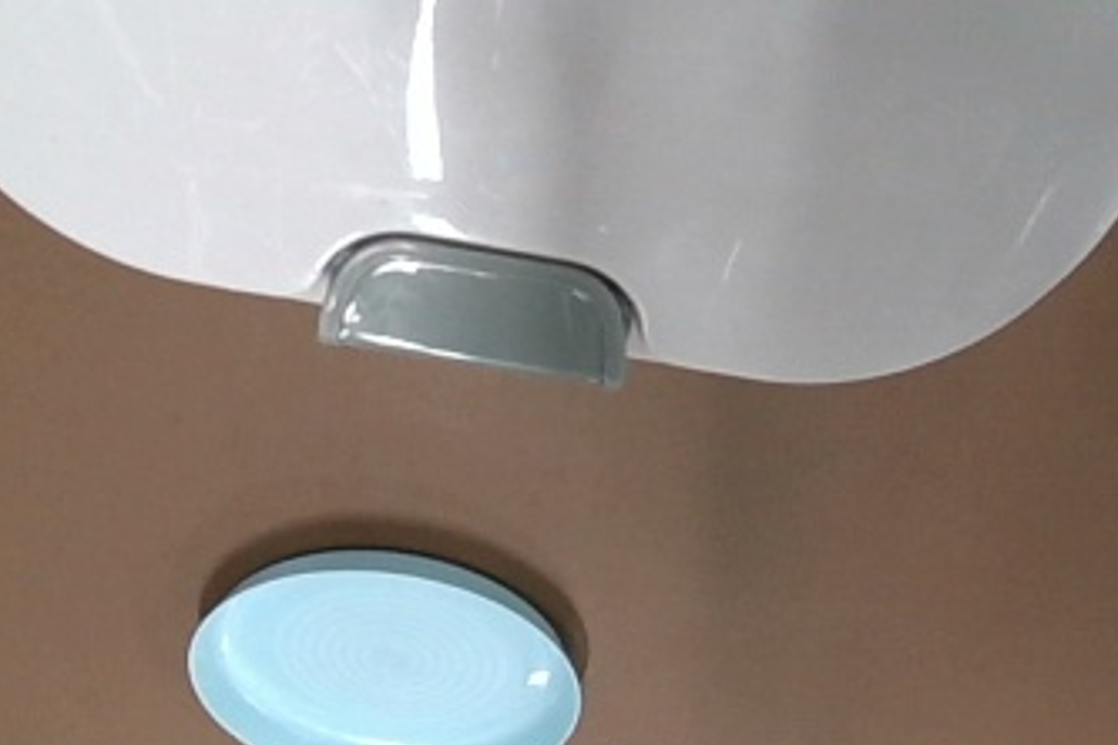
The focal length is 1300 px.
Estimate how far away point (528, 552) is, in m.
0.560
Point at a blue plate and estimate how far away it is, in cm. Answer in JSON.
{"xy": [384, 669], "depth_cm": 62.7}
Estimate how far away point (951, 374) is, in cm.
47.4
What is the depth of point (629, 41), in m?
0.223
